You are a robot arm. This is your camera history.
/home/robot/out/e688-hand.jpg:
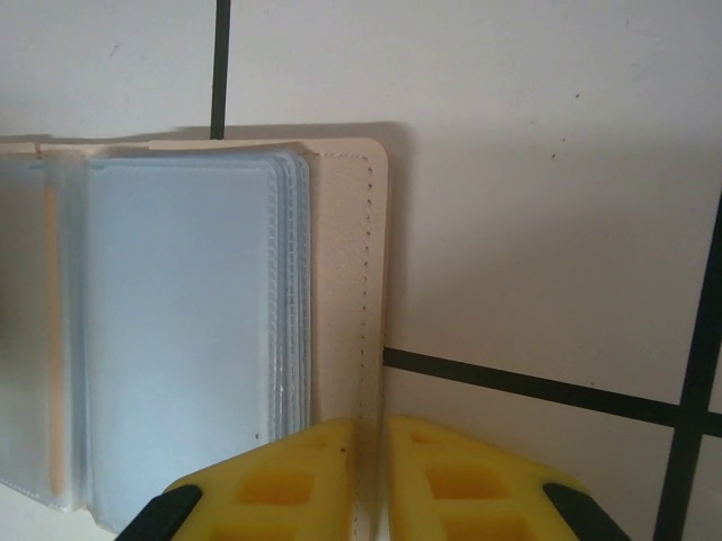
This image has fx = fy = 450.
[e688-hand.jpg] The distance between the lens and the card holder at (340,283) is 9 centimetres.
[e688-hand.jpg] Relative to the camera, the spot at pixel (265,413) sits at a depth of 10 centimetres.
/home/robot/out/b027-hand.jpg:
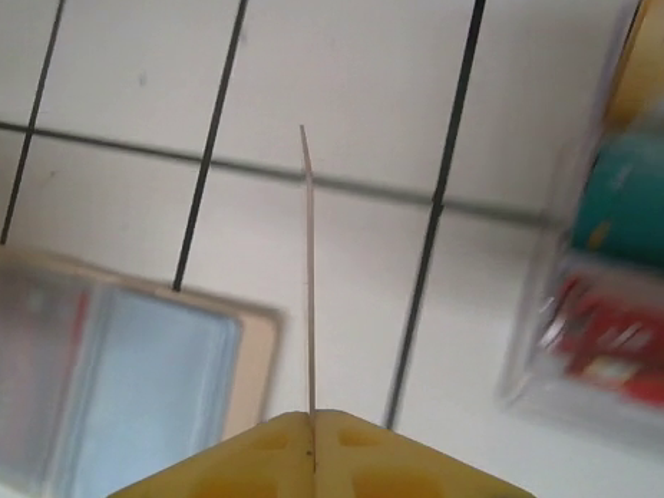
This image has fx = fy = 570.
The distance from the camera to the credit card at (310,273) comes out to 22 centimetres.
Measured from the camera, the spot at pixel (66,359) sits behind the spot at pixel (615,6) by 4 centimetres.
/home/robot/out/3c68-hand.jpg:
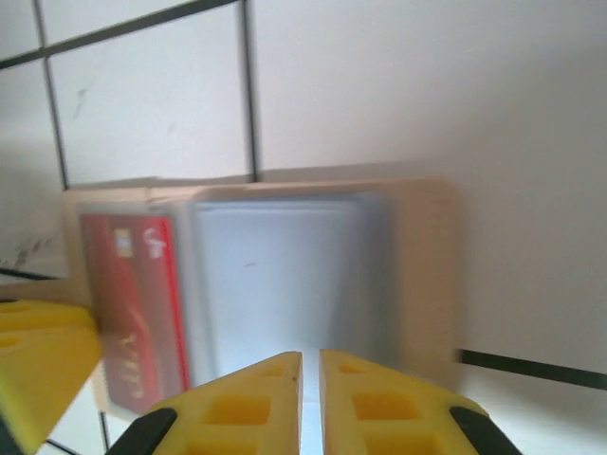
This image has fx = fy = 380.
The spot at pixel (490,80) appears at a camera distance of 8 centimetres.
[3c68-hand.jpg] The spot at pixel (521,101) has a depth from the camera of 8 centimetres.
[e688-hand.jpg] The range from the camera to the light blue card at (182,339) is 10 centimetres.
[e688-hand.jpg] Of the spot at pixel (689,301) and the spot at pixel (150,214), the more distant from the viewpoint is the spot at pixel (150,214).
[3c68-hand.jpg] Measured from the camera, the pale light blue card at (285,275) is 11 centimetres away.
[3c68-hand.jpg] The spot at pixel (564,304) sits 8 centimetres from the camera.
